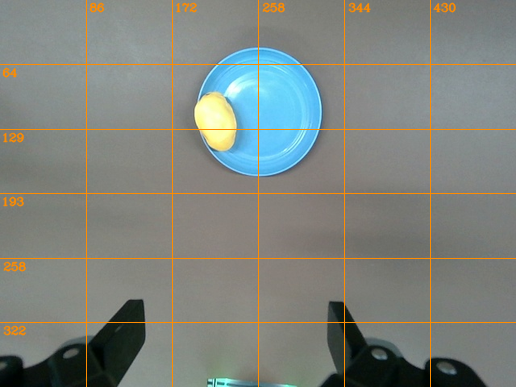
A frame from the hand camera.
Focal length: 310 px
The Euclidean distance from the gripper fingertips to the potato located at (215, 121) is 35cm.
